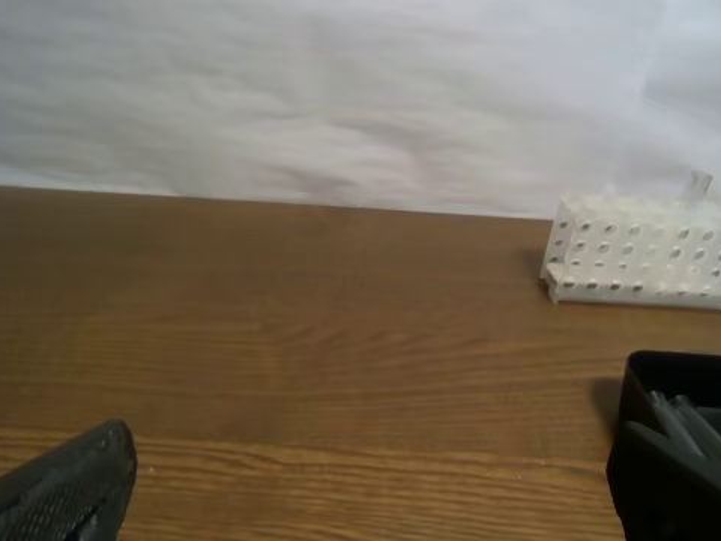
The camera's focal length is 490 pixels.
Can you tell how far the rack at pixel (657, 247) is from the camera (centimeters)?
The camera is 42.9 cm from the rack at pixel (657, 247).
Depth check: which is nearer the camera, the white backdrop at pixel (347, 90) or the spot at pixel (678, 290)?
The closer one is the spot at pixel (678, 290).
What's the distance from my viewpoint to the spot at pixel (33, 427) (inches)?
I'd estimate 12.3 in.
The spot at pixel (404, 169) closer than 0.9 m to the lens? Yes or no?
Yes
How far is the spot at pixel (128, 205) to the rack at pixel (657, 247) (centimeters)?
Estimated: 58.8 cm.
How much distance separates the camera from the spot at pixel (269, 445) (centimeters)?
Close to 30.7 cm.
